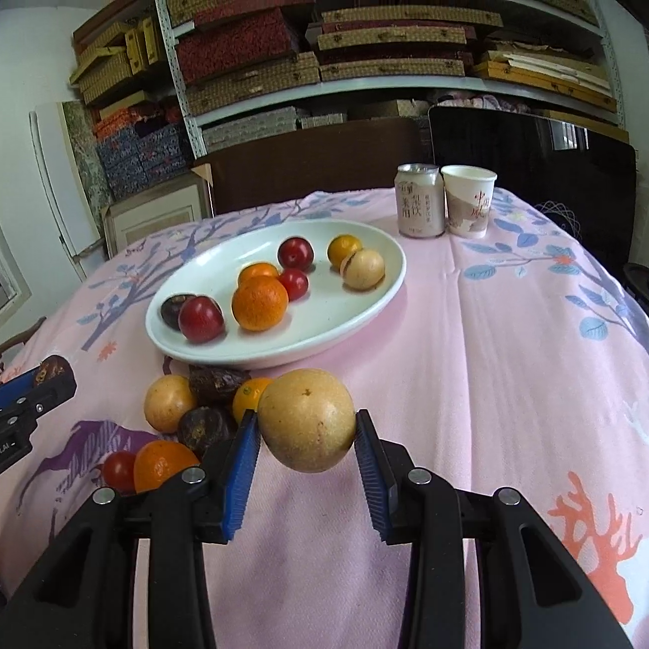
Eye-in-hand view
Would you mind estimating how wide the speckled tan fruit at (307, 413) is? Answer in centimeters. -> 4
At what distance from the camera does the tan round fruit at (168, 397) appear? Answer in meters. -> 0.19
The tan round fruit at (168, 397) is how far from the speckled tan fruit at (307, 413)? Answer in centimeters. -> 13
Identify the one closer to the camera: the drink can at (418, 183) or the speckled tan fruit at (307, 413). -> speckled tan fruit
